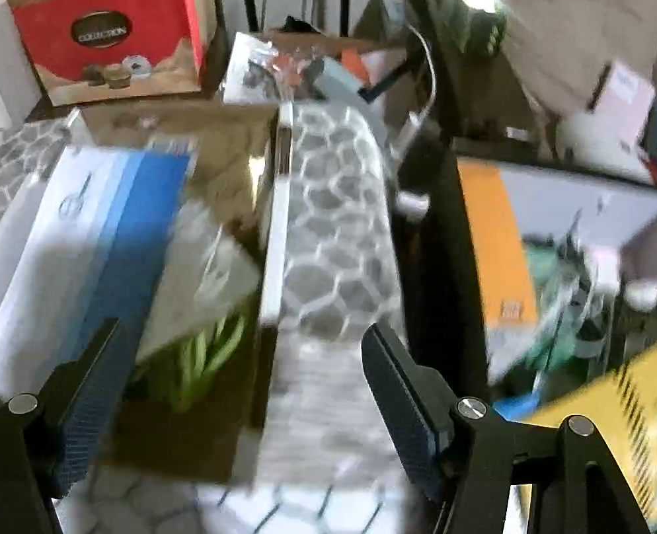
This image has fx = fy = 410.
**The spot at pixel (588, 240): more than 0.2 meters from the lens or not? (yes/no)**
yes

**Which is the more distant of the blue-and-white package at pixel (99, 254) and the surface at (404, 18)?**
the surface at (404, 18)

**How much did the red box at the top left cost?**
The photo doesn't show a price, so I can't tell.

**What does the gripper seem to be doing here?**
It seems to be sorting or picking items around an open cardboard box, though its jaws look empty right now.

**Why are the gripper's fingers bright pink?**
They aren't pink; the gripper's fingers are black.

